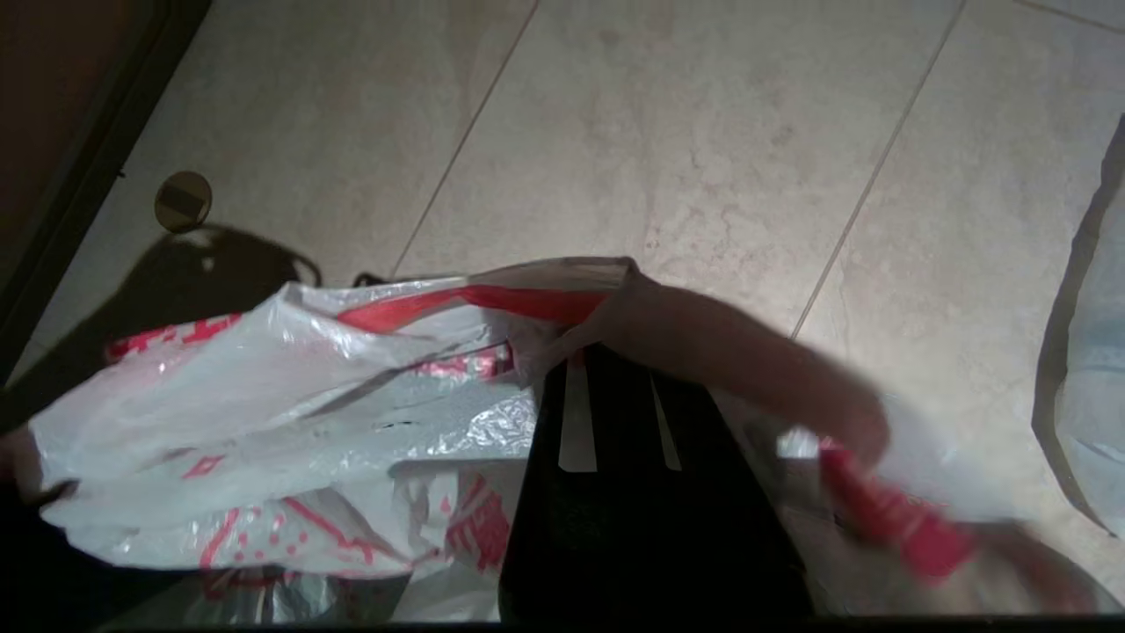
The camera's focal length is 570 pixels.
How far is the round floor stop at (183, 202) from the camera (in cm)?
53.4
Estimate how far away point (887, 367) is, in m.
0.396
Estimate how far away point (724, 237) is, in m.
0.428
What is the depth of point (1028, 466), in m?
0.373
